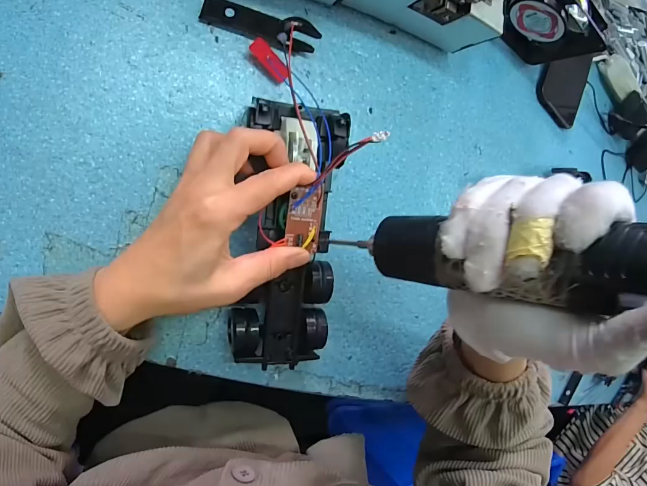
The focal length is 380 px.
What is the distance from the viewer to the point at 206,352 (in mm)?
279

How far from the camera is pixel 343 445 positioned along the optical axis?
0.384 m

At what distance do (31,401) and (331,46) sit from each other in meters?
0.354

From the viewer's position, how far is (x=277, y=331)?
27.6 cm

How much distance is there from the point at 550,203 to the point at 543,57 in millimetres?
349

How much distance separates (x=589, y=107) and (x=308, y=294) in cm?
49.4

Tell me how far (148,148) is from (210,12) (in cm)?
11.4

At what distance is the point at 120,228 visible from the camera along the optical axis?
24.5 centimetres

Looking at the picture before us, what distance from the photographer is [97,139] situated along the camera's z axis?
23.0 cm

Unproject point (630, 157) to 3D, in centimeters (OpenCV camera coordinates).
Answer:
(54.1, -15.4, 49.4)

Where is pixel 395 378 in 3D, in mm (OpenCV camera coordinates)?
(72, 132, 355)

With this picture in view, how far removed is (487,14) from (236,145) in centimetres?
22.9

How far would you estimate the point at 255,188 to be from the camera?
0.210 meters

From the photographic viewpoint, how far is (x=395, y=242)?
193mm

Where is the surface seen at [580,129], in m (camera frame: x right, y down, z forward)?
(0.362, -0.161, 0.428)

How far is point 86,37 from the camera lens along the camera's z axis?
0.695 feet

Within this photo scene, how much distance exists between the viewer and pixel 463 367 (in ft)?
0.761

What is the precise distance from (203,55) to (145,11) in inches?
2.43
